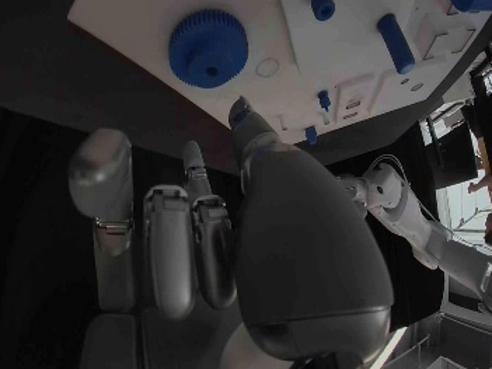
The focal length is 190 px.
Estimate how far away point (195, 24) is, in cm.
10.3
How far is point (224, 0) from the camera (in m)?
0.101
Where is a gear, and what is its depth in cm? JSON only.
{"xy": [208, 45], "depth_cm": 11.4}
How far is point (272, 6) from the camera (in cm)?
10.9
